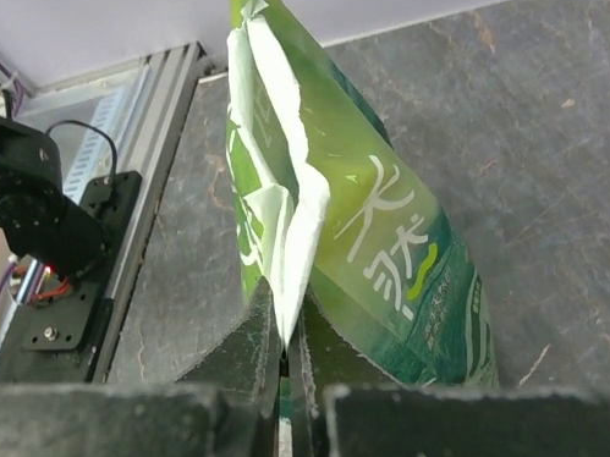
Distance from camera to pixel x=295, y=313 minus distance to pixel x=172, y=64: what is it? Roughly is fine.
-556 mm.
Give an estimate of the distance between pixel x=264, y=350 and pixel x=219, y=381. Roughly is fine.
15 mm.
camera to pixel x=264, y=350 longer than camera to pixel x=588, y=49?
No.
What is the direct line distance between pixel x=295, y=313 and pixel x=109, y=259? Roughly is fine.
428 mm.
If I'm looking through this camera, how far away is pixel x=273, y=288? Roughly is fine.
119 mm.
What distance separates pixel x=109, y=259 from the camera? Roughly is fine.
495 mm.
